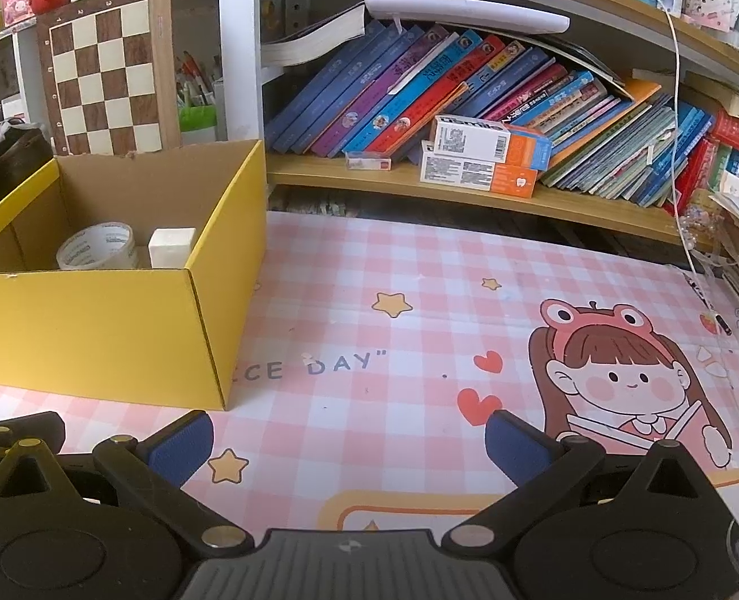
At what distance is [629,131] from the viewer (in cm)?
47.6

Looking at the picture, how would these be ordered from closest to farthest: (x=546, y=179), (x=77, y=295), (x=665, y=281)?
(x=77, y=295) → (x=665, y=281) → (x=546, y=179)

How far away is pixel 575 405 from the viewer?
0.297 meters

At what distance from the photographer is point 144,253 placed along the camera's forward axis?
406mm

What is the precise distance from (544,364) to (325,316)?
0.191m

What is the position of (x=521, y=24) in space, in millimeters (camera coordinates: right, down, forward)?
(160, -285, 347)

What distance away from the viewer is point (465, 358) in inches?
13.03

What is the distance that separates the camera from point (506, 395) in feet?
0.993

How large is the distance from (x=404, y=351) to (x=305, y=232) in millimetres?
201

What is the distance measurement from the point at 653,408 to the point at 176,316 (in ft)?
1.212

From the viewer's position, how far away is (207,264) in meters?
0.228

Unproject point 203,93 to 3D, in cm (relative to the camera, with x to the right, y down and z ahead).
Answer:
(-24.3, -31.2, 54.2)

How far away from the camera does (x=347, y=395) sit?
0.293m

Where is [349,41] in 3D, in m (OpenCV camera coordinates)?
(-0.021, -0.322, 0.454)

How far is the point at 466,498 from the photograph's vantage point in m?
0.235

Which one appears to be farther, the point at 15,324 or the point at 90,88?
the point at 90,88

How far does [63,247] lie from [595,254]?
2.010ft

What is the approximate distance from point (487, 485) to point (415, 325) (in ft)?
0.505

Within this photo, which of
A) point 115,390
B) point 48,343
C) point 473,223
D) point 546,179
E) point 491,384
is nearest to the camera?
point 48,343

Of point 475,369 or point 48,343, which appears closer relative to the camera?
point 48,343

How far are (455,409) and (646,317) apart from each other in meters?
0.273

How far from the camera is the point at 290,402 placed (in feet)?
0.931

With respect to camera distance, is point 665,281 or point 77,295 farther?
point 665,281
